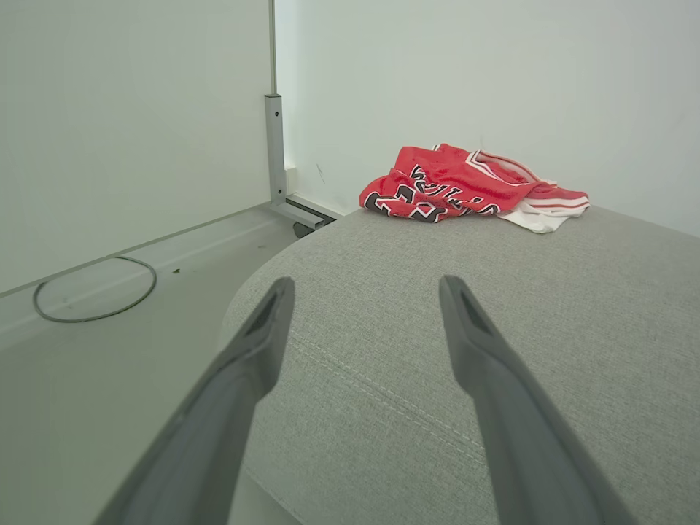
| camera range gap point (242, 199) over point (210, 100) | 0.176 metres |
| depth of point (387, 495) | 0.234 metres |
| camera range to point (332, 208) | 1.104 metres |
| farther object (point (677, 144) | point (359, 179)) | point (359, 179) |
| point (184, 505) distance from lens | 0.053 metres |
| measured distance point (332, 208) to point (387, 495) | 0.933 metres |
